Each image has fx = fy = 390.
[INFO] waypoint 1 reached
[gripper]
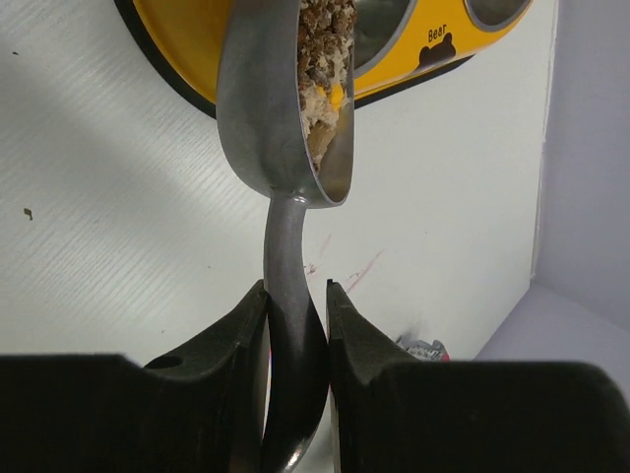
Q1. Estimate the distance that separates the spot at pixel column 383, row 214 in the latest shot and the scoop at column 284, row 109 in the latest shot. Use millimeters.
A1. 306 mm.

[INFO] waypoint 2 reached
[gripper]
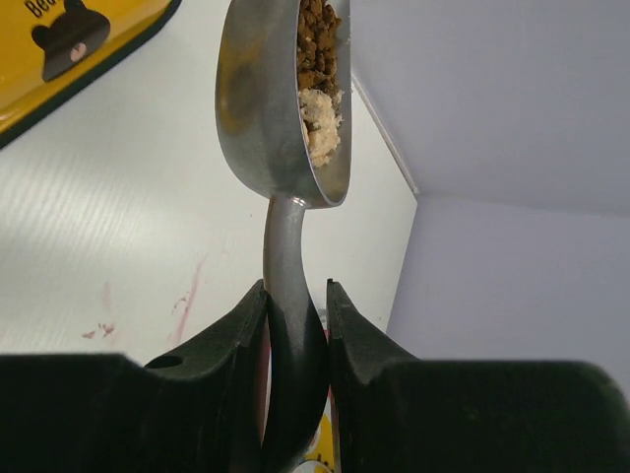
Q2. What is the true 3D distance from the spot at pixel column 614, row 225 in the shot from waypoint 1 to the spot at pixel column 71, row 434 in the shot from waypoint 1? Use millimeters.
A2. 869 mm.

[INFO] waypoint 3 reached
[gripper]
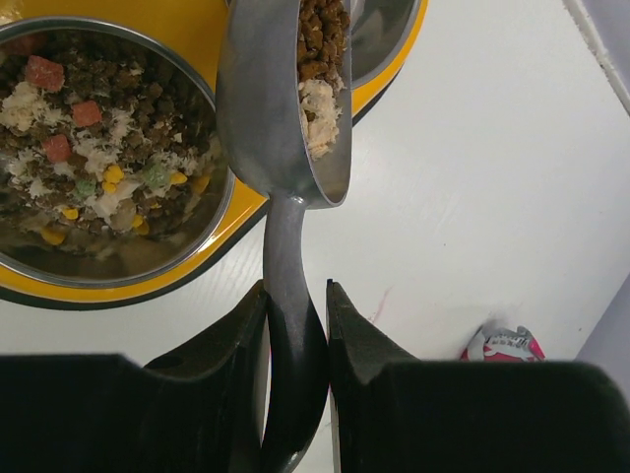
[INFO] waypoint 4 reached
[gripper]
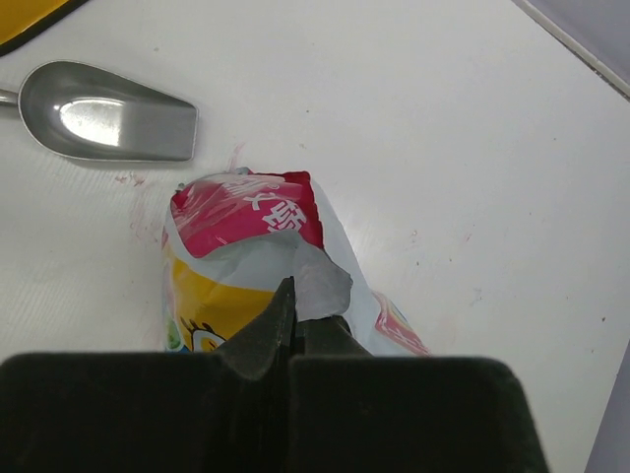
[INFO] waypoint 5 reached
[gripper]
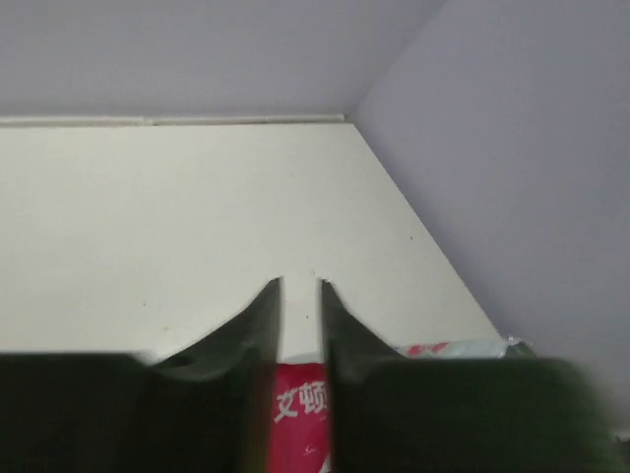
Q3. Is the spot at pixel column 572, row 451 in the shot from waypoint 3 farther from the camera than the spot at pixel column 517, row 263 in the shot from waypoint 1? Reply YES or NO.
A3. NO.

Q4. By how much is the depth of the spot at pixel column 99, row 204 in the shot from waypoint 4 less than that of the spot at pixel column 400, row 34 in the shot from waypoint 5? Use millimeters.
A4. 441 mm.

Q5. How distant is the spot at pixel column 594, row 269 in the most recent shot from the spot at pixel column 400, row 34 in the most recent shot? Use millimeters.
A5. 615 mm.

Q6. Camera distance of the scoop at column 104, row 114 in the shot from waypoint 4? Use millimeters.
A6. 359 mm.

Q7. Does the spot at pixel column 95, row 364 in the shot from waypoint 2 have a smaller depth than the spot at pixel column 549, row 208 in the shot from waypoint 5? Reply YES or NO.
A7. YES.

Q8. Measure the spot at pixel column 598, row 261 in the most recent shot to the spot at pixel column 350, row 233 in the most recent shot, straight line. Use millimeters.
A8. 483 mm.

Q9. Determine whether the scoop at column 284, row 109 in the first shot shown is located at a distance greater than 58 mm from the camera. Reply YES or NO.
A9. YES.

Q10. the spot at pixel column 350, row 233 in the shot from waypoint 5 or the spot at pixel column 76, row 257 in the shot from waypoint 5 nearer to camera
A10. The spot at pixel column 76, row 257 in the shot from waypoint 5.

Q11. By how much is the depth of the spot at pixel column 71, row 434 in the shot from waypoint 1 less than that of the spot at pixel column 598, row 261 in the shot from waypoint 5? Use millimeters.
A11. 705 mm.

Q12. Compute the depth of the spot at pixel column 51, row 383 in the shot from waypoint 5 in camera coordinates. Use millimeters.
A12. 32 mm.

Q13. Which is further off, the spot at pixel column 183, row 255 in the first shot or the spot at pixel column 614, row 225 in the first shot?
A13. The spot at pixel column 614, row 225 in the first shot.

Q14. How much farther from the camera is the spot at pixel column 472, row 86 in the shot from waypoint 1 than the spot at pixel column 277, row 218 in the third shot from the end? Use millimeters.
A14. 282 mm.

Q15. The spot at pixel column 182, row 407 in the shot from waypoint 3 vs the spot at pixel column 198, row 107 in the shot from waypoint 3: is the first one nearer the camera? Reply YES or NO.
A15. YES.

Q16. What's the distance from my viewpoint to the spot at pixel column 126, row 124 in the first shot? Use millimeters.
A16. 211 mm.

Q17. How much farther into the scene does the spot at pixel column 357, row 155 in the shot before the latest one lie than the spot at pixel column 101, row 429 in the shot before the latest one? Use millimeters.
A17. 423 mm.

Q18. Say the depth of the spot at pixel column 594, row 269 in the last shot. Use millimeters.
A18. 745 mm.

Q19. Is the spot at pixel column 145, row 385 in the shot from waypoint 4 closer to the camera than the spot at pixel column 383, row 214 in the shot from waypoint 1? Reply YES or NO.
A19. YES.

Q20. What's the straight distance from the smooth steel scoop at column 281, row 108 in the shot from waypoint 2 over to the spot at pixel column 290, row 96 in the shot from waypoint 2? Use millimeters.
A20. 5 mm.

